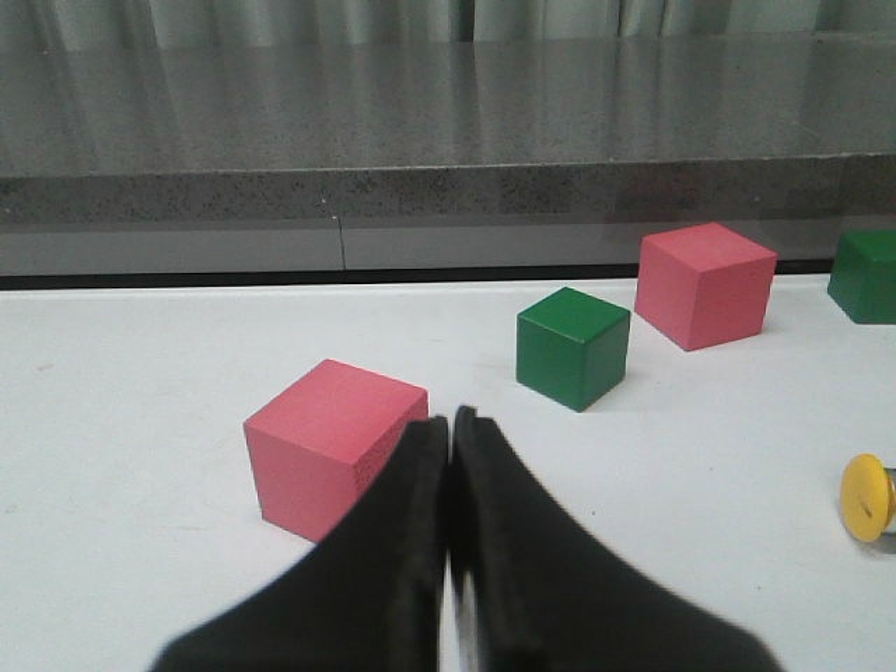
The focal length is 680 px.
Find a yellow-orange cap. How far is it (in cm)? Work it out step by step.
Pixel: (865, 486)
Endpoints: (868, 454), (868, 541)
Size in the image = 541 - 454 = 87 px
Real size: about 3.8 cm
Depth = focal length * real size / size in the image = 680 * 3.8 / 87 = 29.7 cm
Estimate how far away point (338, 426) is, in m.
0.309
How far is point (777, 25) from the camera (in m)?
1.057
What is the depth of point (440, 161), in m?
0.519
